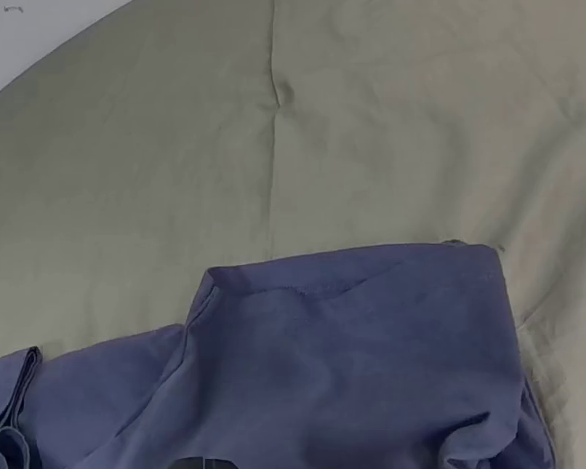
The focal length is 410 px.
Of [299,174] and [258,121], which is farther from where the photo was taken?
[258,121]

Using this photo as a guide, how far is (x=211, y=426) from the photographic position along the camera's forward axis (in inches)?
7.30

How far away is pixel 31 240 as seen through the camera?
360 millimetres

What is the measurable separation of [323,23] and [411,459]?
0.424 meters

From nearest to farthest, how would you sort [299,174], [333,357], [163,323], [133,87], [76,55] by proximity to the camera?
[333,357] → [163,323] → [299,174] → [133,87] → [76,55]

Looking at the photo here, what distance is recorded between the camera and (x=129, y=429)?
197 millimetres

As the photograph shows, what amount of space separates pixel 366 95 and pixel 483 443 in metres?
0.262

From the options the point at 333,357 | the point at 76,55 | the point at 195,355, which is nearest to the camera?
the point at 333,357

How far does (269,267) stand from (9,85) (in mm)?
1087

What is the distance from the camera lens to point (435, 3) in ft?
1.291

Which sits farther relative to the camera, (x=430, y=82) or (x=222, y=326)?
(x=430, y=82)

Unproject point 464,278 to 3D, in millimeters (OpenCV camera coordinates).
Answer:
(80, 18, 183)

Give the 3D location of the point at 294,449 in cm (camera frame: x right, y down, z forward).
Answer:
(0.4, 9.1, 16.2)

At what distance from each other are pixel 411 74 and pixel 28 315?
37.8cm

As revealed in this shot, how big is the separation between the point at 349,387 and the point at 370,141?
177mm

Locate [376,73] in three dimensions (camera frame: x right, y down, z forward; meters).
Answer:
(0.075, -0.137, 0.338)

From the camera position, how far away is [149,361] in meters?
0.216

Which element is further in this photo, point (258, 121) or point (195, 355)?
point (258, 121)

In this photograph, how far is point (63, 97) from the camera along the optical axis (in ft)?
1.946

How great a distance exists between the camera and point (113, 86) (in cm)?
52.5

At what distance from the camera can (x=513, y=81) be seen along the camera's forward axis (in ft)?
0.946

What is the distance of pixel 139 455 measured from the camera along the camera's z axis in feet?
0.609

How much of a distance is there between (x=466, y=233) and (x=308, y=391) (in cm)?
12.3
